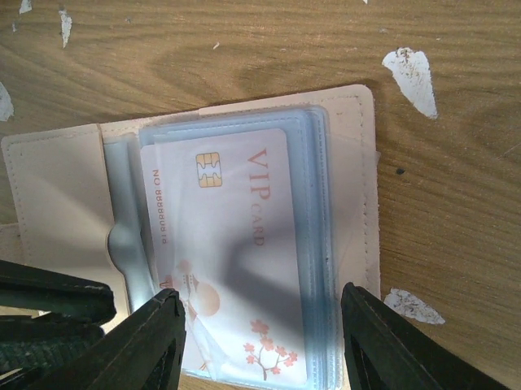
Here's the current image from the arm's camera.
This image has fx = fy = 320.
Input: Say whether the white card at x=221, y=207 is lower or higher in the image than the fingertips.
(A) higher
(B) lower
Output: (A) higher
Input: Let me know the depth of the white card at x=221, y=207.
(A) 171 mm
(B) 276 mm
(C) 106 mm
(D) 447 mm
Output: (C) 106 mm
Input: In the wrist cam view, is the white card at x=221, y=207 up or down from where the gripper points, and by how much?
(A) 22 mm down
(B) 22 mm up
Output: (B) 22 mm up
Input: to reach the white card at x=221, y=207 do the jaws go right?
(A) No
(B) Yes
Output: (A) No
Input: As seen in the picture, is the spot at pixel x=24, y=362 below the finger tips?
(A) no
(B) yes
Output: (B) yes
